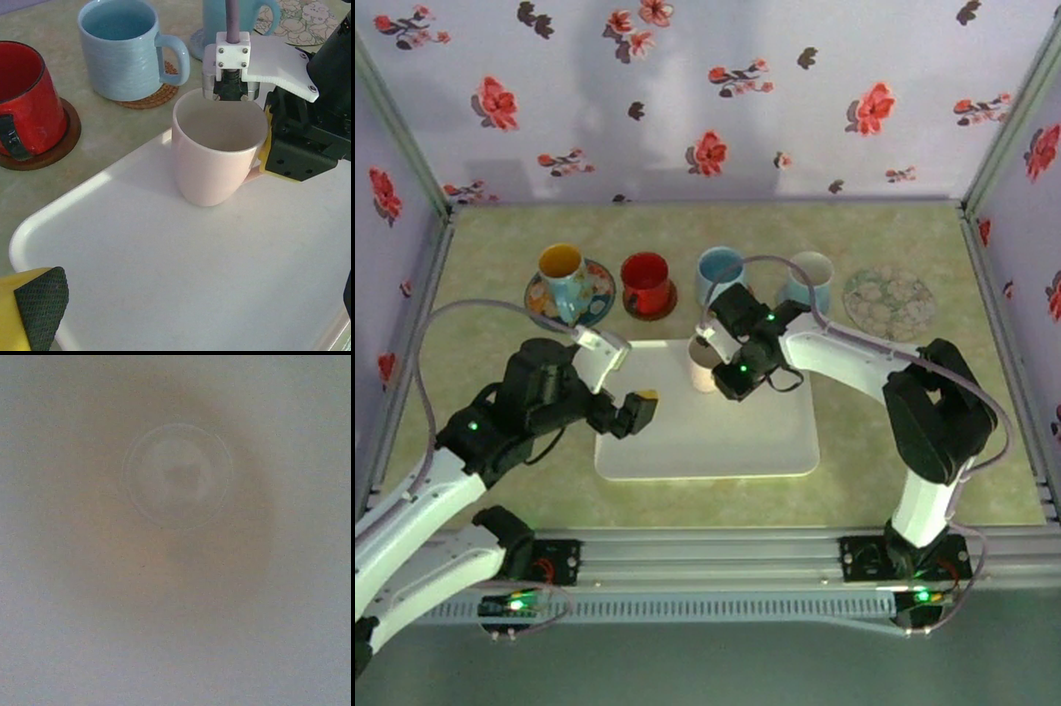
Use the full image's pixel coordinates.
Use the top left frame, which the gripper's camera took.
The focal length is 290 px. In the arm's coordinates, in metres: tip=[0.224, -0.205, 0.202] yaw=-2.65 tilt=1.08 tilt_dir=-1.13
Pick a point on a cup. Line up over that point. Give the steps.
Cup: pixel (212, 158)
Where the gripper would land: (185, 322)
Error right in the image ~ 0.011 m
Error up in the image ~ 0.104 m
Image right, in the arm's axes = (cos(yaw), sin(yaw)) = (cos(-2.65), sin(-2.65)) = (-0.882, -0.472)
Image up, in the arm's axes = (-sin(yaw), cos(yaw)) = (0.472, -0.882)
Move = error right * image right + error up * image up = 0.011 * (-0.882, -0.472) + 0.104 * (0.472, -0.882) = (0.039, -0.097) m
Target = tip + move = (0.224, -0.205) + (0.039, -0.097) = (0.263, -0.302) m
Distance to move = sqrt(0.039**2 + (-0.097)**2) = 0.105 m
Already lined up (within 0.02 m)? 0.105 >= 0.02, so no
